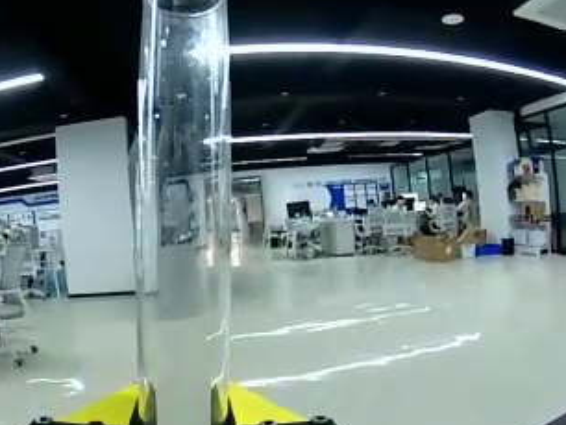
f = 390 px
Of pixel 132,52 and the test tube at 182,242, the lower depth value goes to the test tube at 182,242.
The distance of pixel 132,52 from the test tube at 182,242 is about 4.22 metres.
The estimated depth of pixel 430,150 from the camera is 6.36 metres.
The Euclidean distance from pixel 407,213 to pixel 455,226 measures 0.91 metres.
